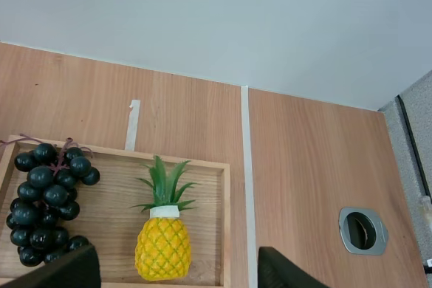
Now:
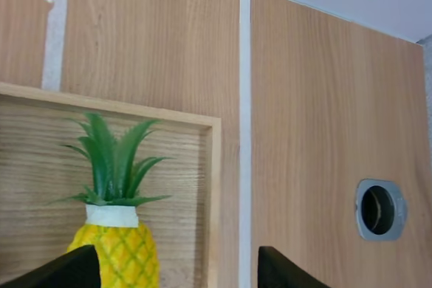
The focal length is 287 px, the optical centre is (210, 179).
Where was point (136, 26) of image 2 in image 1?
[177, 115]
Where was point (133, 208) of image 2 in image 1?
[176, 207]
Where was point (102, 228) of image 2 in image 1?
[159, 219]
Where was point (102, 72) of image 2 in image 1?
[157, 141]
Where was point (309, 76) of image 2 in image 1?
[292, 137]
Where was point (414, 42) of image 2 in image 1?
[376, 110]
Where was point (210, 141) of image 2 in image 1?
[223, 178]
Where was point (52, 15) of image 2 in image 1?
[131, 113]
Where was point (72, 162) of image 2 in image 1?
[140, 191]
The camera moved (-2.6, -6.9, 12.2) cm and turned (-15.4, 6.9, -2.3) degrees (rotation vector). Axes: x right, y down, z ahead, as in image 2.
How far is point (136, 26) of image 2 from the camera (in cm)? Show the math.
Match in image 1: (177, 115)
Lens distortion: small
Without the rotation = (177, 115) rotated by (15.4, -6.9, 2.3) degrees = (140, 22)
Parallax in x = 140 - 136 = 4 px, too small to triangulate
Depth ≈ 24.2 cm
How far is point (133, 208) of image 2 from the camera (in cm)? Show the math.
Match in image 1: (176, 207)
Lens distortion: small
Without the rotation = (176, 207) rotated by (15.4, -6.9, 2.3) degrees = (140, 127)
Parallax in y = 127 - 208 = -81 px
Pixels from centre = 127 - 179 = -52 px
Depth = (focal length × move down - pixels from centre × move ahead) / parallax = (287 × (-6.9) - (-52) × 12.2) / (-81) = (-1980.3 - (-634.4)) / (-81) = -1345.9 / (-81) = 16.6 cm
